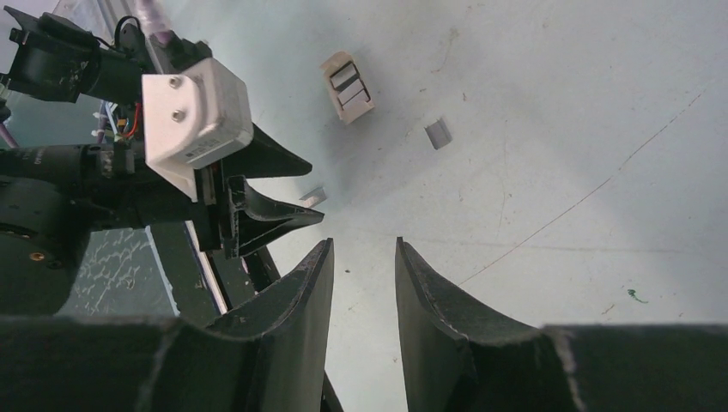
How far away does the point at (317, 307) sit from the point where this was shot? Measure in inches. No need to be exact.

I'd estimate 4 in.

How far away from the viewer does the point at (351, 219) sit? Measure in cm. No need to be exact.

Close to 34 cm.

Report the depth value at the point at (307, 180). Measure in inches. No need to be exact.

Approximately 15 in.

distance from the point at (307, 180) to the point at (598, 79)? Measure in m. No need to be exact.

0.26 m

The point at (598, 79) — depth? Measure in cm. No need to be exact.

It's about 26 cm away.

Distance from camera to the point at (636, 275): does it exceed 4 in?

Yes.

